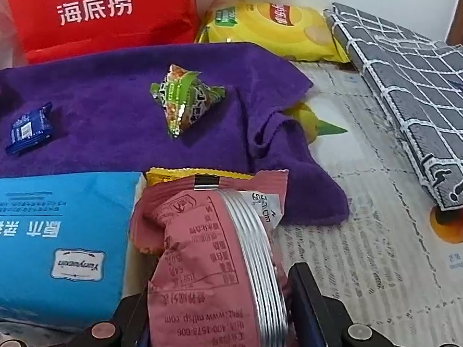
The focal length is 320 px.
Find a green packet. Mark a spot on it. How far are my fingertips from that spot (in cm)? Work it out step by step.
Where the fingertips would meet: at (234, 277), depth ≈ 12.9 cm
Green packet: at (187, 98), depth ≈ 24.8 cm
Forward = object depth − fingertip depth = 24.8 − 12.9 = 11.9 cm
Right of the fingertips ≈ -3.7 cm
Down from the fingertips ≈ -10.9 cm
Straight-line distance = √(forward² + right² + down²) = √(11.9² + (-3.7)² + (-10.9)²) = 16.6 cm
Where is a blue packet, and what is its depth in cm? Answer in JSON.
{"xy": [30, 129], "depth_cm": 26.5}
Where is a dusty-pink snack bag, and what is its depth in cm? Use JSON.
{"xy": [210, 293], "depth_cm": 8.5}
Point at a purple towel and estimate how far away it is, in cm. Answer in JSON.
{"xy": [132, 116], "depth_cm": 29.2}
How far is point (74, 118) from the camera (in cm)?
29.6
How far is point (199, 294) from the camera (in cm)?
8.4
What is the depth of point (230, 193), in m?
0.105
